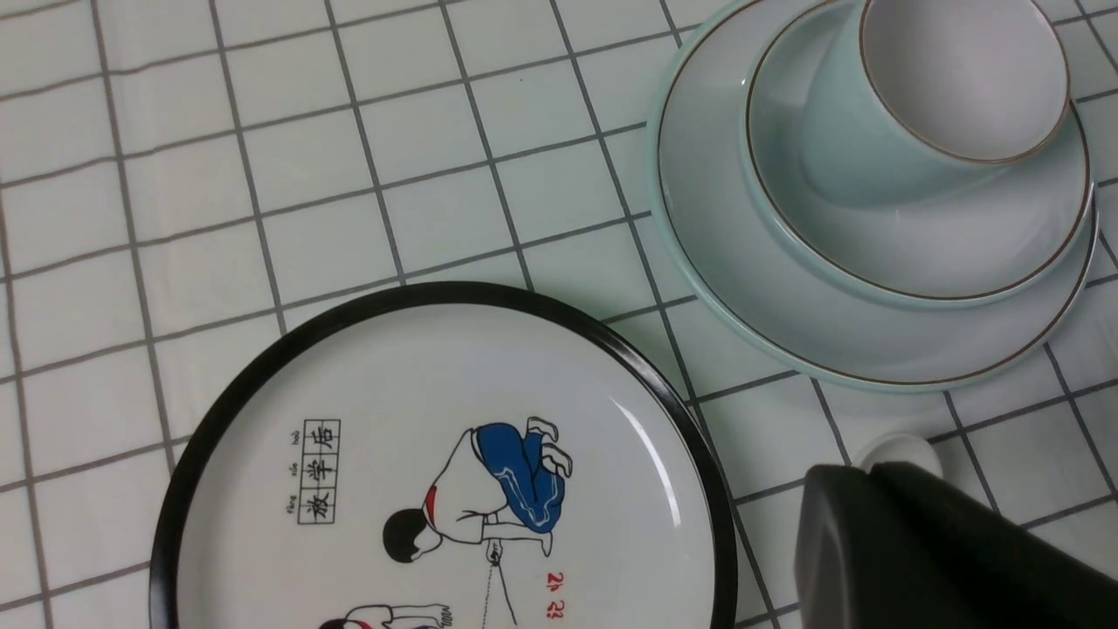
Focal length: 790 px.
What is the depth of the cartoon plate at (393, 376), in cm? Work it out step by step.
Actual size ≈ 17.6 cm
Edges: (183, 455), (710, 455)
Size in pixels = 710 - 183 = 527 px
Depth = focal length * actual size / size in pixels = 790 * 17.6 / 527 = 26.4 cm
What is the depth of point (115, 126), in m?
0.318
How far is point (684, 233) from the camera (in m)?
0.303
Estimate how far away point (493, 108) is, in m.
0.332
